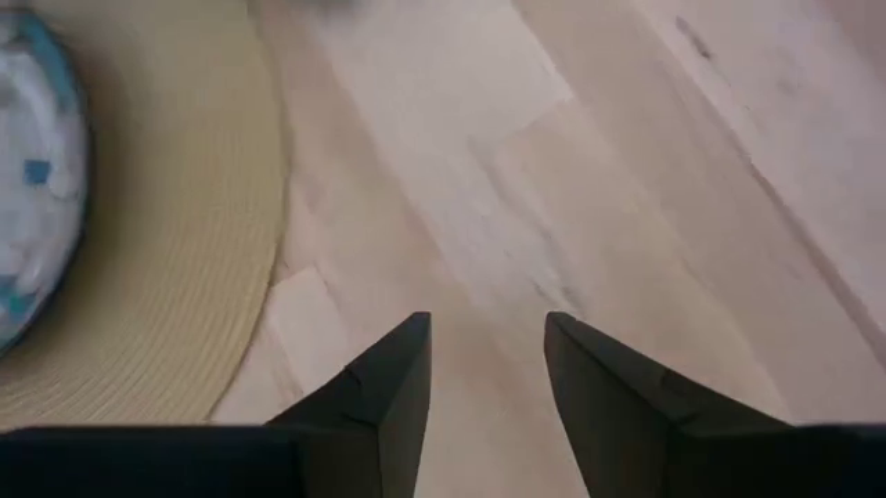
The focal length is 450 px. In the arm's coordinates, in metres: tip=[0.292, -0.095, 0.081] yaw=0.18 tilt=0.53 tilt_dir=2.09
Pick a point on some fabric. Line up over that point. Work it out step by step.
Fabric: pixel (128, 354)
Spot straight below the gripper: (509, 323)
Gap right in the picture ≈ -0.187 m
Gap up in the picture ≈ -0.018 m
Picture right, in the arm's axes = (cos(yaw), sin(yaw)) = (cos(0.18), sin(0.18)) = (0.984, 0.179)
Picture up, in the arm's axes = (-sin(yaw), cos(yaw)) = (-0.179, 0.984)
Move = gap right × picture right + gap up × picture up = -0.187 × (0.984, 0.179) + (-0.018) × (-0.179, 0.984) = (-0.181, -0.051) m
Target = tip + move = (0.292, -0.095) + (-0.181, -0.051) = (0.111, -0.146) m
Distance to move = √((-0.181)² + (-0.051)²) = 0.188 m
Lined up already (within 0.02 m)? 0.188 ≥ 0.02, so no
